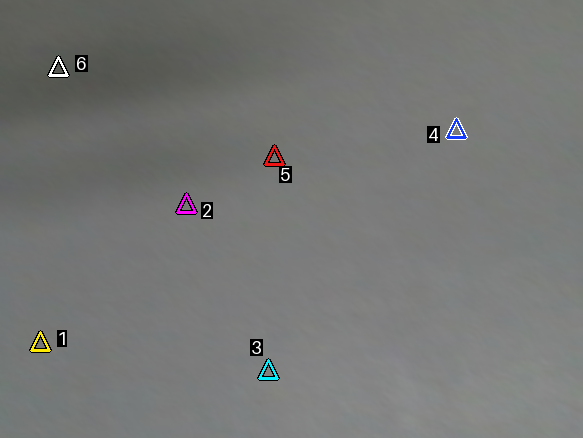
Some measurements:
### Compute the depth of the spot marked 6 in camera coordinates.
21.9 inches

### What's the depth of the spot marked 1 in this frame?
20.4 inches

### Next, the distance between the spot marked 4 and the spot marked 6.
12.7 inches

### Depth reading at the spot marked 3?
20.6 inches

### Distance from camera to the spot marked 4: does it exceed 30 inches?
no

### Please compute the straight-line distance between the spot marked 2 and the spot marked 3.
5.4 inches

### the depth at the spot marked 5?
21.7 inches

